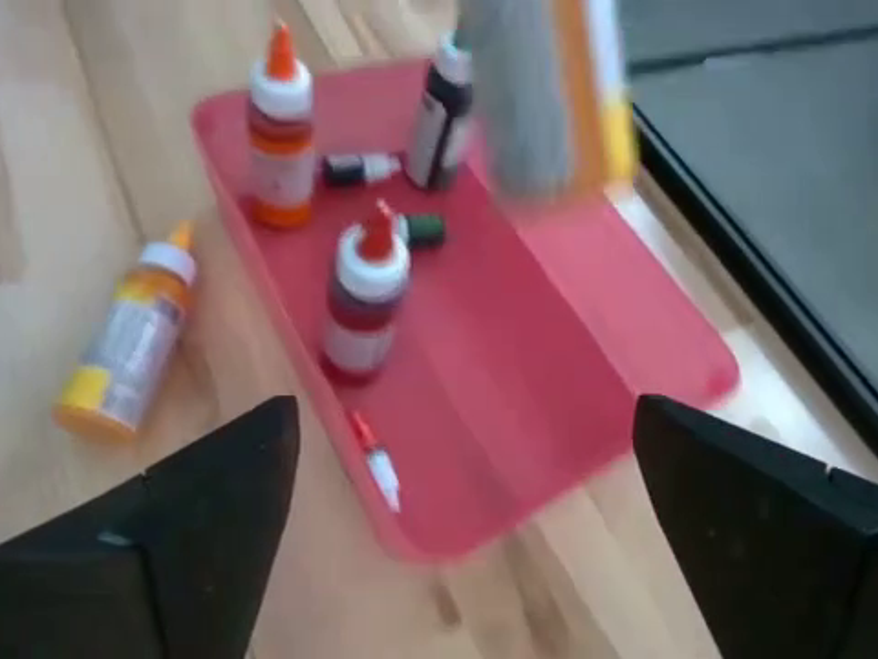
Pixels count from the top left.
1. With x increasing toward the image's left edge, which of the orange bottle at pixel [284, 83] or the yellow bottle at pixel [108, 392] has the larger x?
The yellow bottle.
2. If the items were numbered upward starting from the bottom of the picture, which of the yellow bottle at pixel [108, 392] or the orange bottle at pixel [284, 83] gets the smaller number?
The yellow bottle.
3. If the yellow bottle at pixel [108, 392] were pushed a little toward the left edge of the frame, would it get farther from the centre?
Yes.
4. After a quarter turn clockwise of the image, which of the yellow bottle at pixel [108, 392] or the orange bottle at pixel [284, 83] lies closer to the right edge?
The orange bottle.
